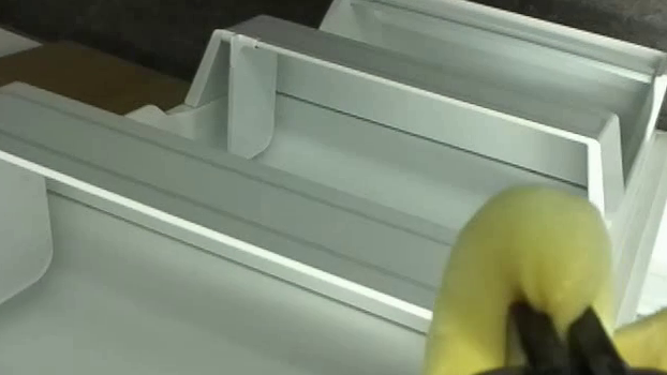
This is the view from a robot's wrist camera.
1. I'd like the distance from the camera to point column 91, row 331. Answer in millimetres. Reply in plain English.
Approximately 604 millimetres.
2. For this image, determine the depth of point column 112, row 306. Answer in millimetres. Reply in plain English.
It's about 626 millimetres away.
3. How far off is point column 649, row 66 from whoever took this picture (millimetres)? Reply in plain English.
Somewhere near 989 millimetres.
4. Point column 564, row 115 and point column 268, row 99: distance (millimetres)? Reply in plain English.
Just about 342 millimetres.
5. Camera distance of point column 564, row 115 (millimetres)? Reply in plain English.
The depth is 716 millimetres.
6. Find the distance between point column 649, row 66 and point column 49, row 129. Answer in millimetres. Reply in plain English.
They're about 751 millimetres apart.
